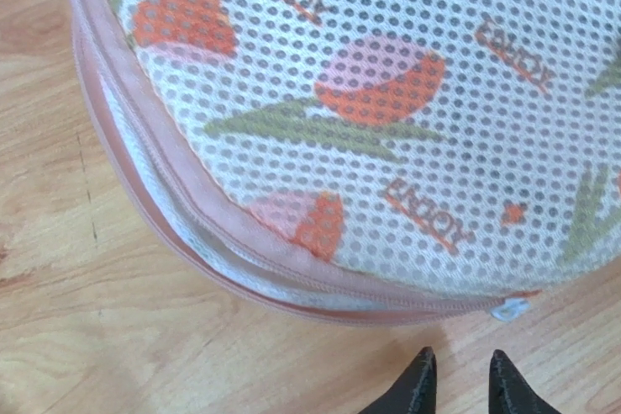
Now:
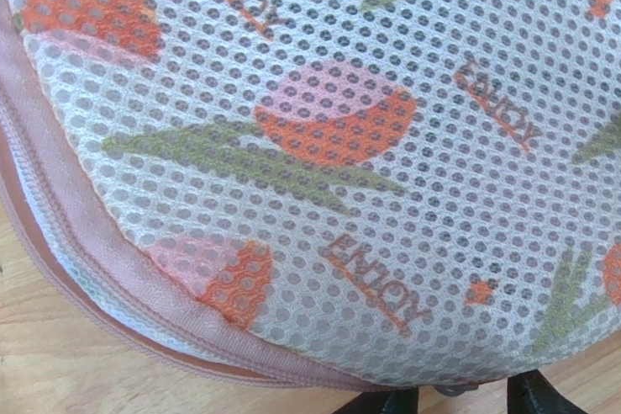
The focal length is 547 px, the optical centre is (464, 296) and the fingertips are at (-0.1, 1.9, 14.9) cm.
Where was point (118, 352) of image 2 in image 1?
[194, 304]
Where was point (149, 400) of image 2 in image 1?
[221, 345]
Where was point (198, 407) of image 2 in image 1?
[263, 350]
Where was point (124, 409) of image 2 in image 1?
[201, 353]
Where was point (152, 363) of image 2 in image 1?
[222, 313]
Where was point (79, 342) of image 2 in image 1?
[161, 295]
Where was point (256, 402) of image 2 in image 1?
[313, 344]
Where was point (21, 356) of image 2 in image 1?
[115, 309]
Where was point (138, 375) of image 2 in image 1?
[211, 323]
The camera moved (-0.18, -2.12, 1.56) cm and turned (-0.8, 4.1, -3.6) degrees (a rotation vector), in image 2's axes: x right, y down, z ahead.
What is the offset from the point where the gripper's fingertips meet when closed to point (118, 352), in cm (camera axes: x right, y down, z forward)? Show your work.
Match in image 1: (194, 304)
Lens distortion: small
Corrected for the turn = (194, 304) rotated by (0.8, -4.1, 3.6) degrees = (144, 278)
Disparity in y = 278 - 352 = -74 px
Pixels from centre = 278 - 296 = -18 px
Depth = (focal length * move down - pixels from centre * move ahead) / disparity = (547 * (-2.12) - (-18) * 1.56) / (-74) = (-1159.64 - (-28.08)) / (-74) = -1131.56 / (-74) = 15.3 cm
Right of the camera = (x - centre x) * depth / focal length = (118 - 464) * 15.3 / 547 = -9.7 cm
Down from the camera = (y - centre y) * depth / focal length = (352 - 296) * 15.3 / 547 = 1.6 cm
From the fingertips = (right, down, depth) - fingertips = (-9.7, 1.6, 15.3) - (-0.1, 1.9, 14.9) = (-9.6, -0.3, 0.4) cm
If I closed now, would that point be between the fingertips? no
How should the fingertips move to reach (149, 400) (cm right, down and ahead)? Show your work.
Match in image 1: (221, 345)
Lens distortion: small
Corrected for the turn = (221, 345) rotated by (0.8, -4.1, 3.6) degrees = (170, 322)
Disparity in y = 322 - 400 = -78 px
Pixels from centre = 322 - 296 = 26 px
Depth = (focal length * move down - pixels from centre * move ahead) / disparity = (547 * (-2.12) - 26 * 1.56) / (-78) = (-1159.64 - 40.56) / (-78) = -1200.2 / (-78) = 15.4 cm
Right of the camera: about -9.0 cm
Down from the camera: about 3.0 cm
From the fingertips = (right, down, depth) - fingertips = (-9.0, 3.0, 15.4) - (-0.1, 1.9, 14.9) = (-8.9, 1.1, 0.5) cm
If I closed now, would that point be between the fingertips? no
